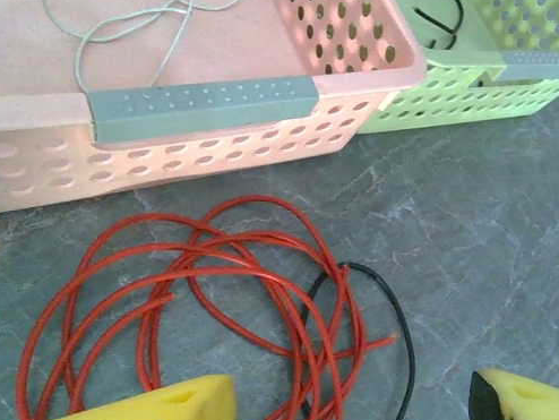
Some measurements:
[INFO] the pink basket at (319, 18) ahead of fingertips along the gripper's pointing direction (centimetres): 22.1
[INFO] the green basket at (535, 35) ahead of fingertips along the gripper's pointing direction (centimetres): 33.2
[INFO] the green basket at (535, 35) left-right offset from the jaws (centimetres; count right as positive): +15.1
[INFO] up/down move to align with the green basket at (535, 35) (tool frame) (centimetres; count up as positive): +5.7
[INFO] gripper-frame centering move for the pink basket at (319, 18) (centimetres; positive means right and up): [-2.0, +7.0]
